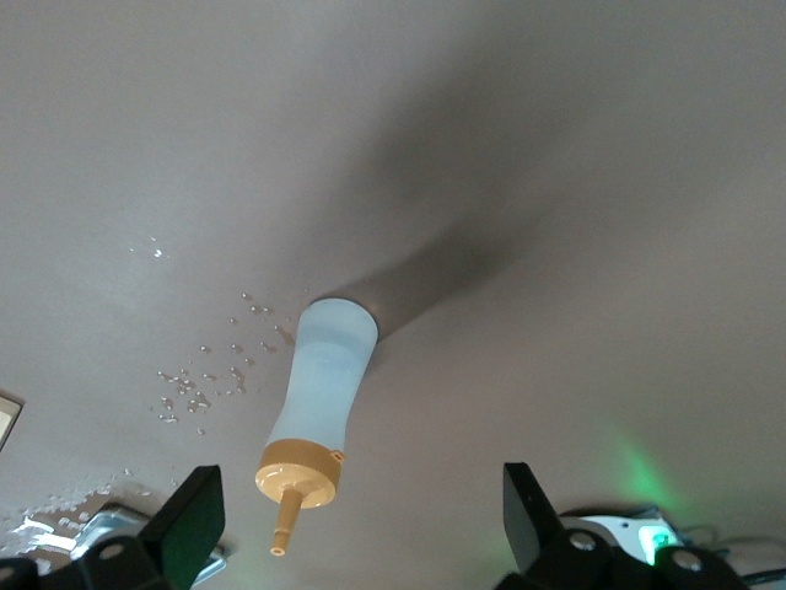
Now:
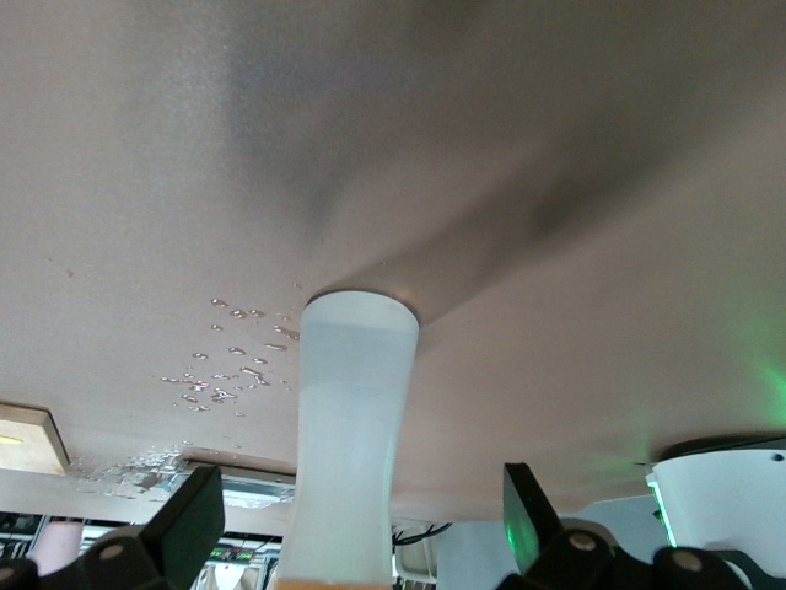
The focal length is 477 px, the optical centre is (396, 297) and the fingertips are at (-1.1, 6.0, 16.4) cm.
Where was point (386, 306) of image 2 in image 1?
[361, 316]
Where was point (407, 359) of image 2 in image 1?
[363, 367]
